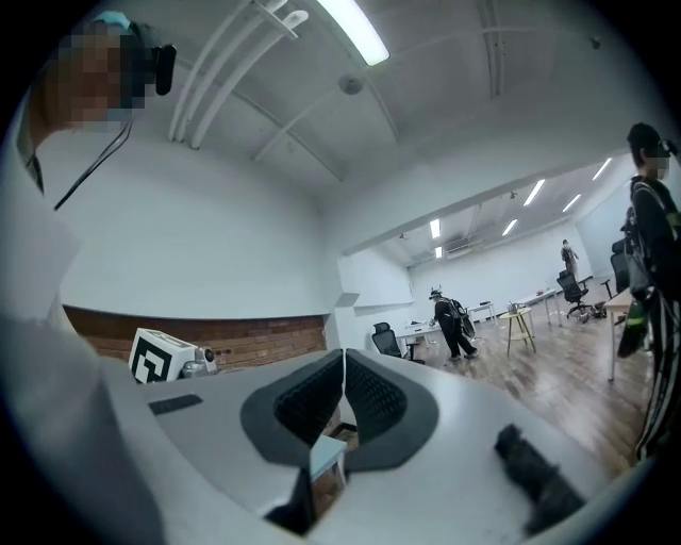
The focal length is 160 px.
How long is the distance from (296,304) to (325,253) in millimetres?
788

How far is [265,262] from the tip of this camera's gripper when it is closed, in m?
1.361

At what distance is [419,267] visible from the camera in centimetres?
593.0

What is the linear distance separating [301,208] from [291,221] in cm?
34.9

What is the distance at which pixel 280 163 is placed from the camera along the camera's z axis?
162.1cm

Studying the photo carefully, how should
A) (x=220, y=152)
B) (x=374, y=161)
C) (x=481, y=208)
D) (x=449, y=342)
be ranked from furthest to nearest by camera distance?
(x=481, y=208) > (x=449, y=342) > (x=374, y=161) > (x=220, y=152)

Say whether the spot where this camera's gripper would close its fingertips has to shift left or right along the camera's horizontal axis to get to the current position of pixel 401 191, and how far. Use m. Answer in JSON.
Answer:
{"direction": "right", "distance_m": 0.659}

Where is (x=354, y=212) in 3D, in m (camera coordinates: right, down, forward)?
(0.147, -0.741, 1.932)

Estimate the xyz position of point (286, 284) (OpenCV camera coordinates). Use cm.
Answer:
(-51.4, 12.1, 141.1)

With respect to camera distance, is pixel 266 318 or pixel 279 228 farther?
pixel 279 228

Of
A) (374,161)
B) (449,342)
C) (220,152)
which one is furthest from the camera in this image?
(449,342)

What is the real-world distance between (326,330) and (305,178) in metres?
1.961

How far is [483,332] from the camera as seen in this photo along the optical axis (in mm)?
3679

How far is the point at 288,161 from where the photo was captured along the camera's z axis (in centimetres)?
163.3

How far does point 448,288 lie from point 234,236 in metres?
6.361

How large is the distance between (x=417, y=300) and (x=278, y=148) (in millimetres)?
6181

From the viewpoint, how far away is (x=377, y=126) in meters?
1.475

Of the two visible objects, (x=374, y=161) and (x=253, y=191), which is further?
(x=374, y=161)

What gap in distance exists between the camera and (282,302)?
131.1 centimetres

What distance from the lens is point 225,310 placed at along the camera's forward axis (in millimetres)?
905

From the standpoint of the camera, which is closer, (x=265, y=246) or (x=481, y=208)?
(x=265, y=246)

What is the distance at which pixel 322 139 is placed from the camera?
1583mm

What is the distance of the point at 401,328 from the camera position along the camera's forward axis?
421.4 cm

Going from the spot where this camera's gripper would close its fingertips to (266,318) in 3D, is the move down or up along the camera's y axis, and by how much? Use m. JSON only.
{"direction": "down", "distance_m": 0.355}

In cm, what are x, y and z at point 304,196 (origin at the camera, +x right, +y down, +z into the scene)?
(-52.9, -103.8, 206.2)

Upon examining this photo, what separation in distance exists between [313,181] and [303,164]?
0.307m

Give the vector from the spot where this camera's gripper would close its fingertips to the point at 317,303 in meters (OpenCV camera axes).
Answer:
(-0.264, 0.292, 1.563)
